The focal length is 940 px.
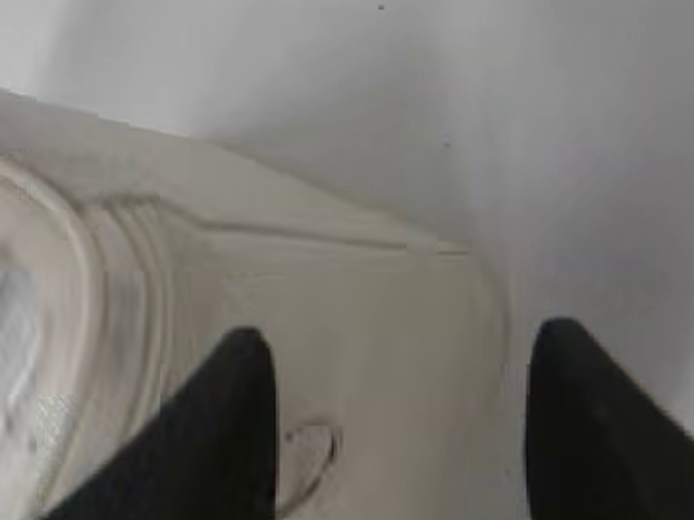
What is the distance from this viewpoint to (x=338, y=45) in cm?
31.8

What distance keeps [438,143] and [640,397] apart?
194 mm

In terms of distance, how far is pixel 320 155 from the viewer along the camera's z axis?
0.32 meters

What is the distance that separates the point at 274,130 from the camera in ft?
1.09

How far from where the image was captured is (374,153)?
301 mm

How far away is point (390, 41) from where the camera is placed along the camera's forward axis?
0.993ft

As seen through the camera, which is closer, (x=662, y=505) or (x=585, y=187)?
(x=662, y=505)

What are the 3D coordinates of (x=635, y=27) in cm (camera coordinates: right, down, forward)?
(7.8, -6.3, 24.9)

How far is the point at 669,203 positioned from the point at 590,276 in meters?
0.03

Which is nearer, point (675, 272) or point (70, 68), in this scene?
point (675, 272)

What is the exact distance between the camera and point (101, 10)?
39.4 cm

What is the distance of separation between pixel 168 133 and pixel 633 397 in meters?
0.27

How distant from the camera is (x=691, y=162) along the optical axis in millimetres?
236

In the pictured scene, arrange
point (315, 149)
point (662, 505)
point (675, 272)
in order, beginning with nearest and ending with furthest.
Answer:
point (662, 505) < point (675, 272) < point (315, 149)

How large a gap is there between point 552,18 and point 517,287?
7.8 centimetres

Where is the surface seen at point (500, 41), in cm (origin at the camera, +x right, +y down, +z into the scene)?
(4.5, -6.5, 27.5)

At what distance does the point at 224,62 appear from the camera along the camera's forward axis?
0.35 metres

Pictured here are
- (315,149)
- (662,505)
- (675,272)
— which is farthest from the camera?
(315,149)

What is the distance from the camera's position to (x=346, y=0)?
0.32 meters

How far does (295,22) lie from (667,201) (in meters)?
0.15

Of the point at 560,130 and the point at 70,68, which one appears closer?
the point at 560,130

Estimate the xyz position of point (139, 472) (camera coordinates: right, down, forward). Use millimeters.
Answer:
(-18, 19, 87)

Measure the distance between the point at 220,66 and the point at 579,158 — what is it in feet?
0.50
